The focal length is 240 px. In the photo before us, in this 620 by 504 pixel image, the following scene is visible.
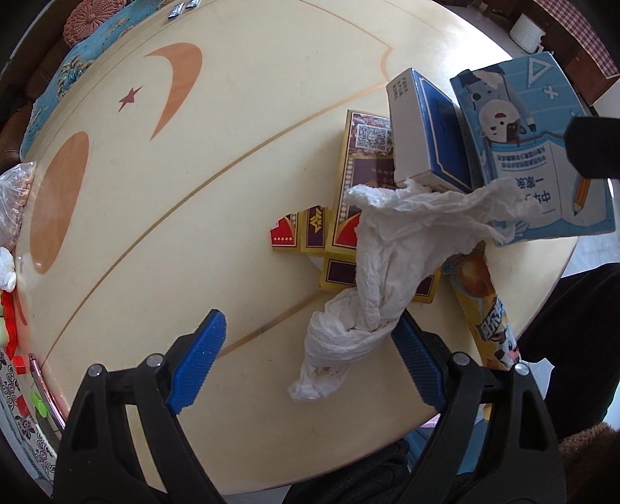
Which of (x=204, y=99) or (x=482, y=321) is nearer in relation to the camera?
(x=482, y=321)

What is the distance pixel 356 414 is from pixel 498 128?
0.172 m

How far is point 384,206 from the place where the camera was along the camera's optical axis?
0.082 m

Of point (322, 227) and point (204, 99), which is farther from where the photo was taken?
point (204, 99)

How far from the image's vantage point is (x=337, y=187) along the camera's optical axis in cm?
11.8

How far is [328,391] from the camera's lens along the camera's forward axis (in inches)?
4.49

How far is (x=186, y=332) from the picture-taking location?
0.135 meters

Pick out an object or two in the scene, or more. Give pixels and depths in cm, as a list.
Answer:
- yellow table [217, 163]: 14.9 cm
- dark blue box [426, 132]: 7.9 cm
- yellow snack wrapper [484, 310]: 9.7 cm
- crumpled white tissue [380, 268]: 9.1 cm

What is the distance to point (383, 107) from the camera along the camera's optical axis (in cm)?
14.7

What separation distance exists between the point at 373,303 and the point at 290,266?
5.8 cm

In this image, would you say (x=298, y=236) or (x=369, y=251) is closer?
(x=369, y=251)

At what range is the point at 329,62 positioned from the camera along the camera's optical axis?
0.157 metres

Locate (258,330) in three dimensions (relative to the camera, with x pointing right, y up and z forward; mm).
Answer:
(-31, -48, 132)

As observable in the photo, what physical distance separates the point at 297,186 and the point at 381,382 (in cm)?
13.0

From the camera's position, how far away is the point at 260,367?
129 millimetres

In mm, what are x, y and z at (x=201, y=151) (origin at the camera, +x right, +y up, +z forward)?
(-80, 72, 152)

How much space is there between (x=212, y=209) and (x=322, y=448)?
17.7 centimetres

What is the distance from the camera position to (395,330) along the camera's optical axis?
10.5cm
